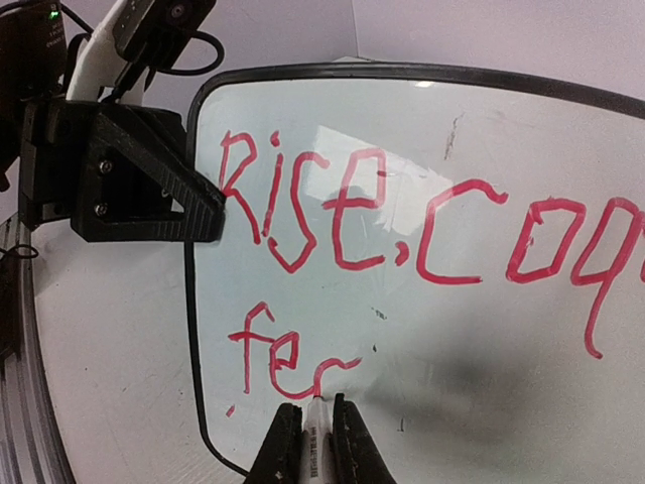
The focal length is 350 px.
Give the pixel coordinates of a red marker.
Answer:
[316, 436]

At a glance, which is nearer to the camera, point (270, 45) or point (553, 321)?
point (553, 321)

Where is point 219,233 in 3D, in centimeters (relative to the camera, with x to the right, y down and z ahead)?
(-3.9, -0.4, 13.9)

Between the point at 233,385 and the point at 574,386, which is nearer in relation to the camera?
the point at 574,386

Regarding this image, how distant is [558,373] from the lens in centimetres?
8.9

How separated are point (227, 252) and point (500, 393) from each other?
0.117 metres

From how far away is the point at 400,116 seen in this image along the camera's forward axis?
99 mm

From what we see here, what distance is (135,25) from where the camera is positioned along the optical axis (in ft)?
0.403

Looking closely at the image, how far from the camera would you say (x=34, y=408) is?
0.727 ft

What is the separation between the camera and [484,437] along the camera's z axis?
0.339 feet

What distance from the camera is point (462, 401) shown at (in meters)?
0.106

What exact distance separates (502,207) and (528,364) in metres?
0.052

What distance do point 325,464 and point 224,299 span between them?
9.1cm

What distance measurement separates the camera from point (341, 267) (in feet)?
0.387

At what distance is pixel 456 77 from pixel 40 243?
1.807ft

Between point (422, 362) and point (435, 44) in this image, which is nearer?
point (422, 362)

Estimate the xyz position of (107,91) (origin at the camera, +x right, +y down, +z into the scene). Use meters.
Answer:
(-0.114, -0.083, 0.156)

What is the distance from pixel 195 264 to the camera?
0.491 feet
